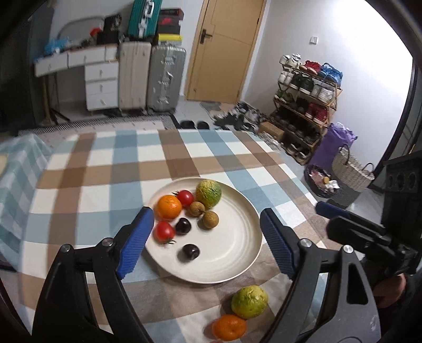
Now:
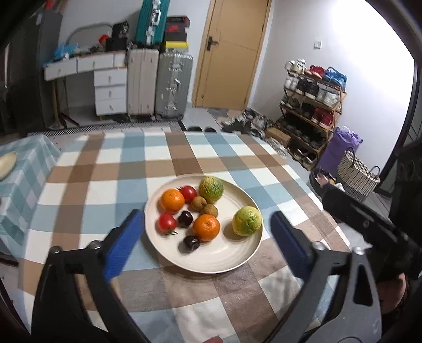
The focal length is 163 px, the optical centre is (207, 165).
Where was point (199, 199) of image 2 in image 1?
[197, 204]
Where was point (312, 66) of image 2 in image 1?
[307, 62]
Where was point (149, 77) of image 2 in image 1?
[141, 70]
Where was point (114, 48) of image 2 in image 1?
[105, 42]
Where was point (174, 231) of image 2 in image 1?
[173, 240]
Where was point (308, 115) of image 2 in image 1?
[303, 110]
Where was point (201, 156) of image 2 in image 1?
[196, 156]
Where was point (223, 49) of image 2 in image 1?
[217, 42]
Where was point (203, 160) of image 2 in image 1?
[198, 160]
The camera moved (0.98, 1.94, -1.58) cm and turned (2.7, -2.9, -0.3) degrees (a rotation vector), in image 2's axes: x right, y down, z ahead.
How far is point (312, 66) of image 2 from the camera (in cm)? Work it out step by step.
In image 1: (307, 62)
Lens distortion: too large to triangulate
Depth by eye ≈ 115.8 cm
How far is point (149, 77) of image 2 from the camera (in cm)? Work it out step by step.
In image 1: (141, 70)
Lens distortion: too large to triangulate
Depth by eye ≈ 133.8 cm
